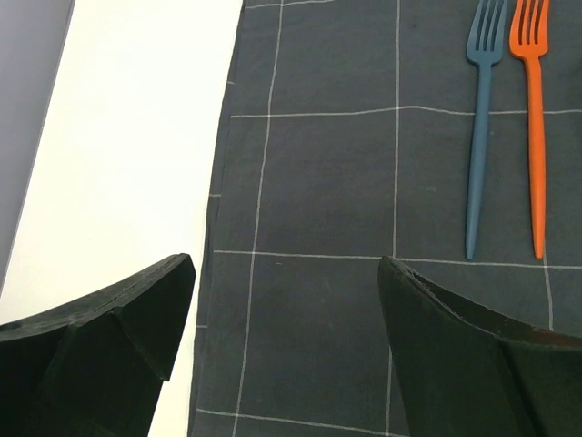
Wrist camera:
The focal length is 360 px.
If you stretched a string from the forks @ (480, 136) straight to point (492, 19), how long would it be in metres? Return JSON.
Answer: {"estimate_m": 0.09}
Which lies at a shorter distance from the camera: the forks @ (480, 136) or point (78, 369)? Return JSON.
Answer: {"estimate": "point (78, 369)"}
Report the depth value at point (265, 74). (Unit: metres) Return JSON.
Answer: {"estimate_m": 0.26}
Tell me the distance between the camera and point (496, 52). (Unit: metres) Return JSON.
Answer: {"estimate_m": 0.24}
How distant is point (436, 377) from point (186, 360) in metres? Return JSON.
Answer: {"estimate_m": 0.18}
